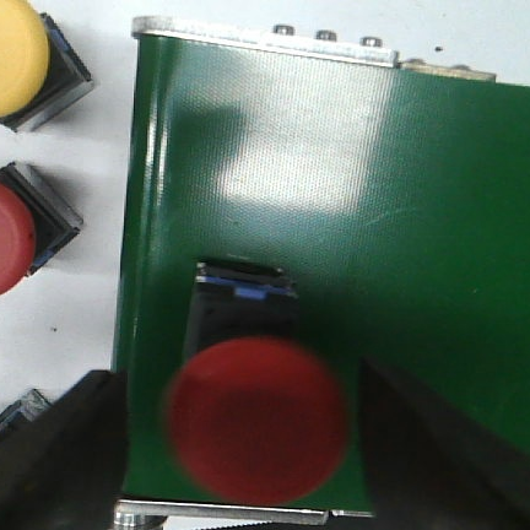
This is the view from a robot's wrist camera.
The red button at <255, 411>: how wide? Measure in cm. Number only.
4.3
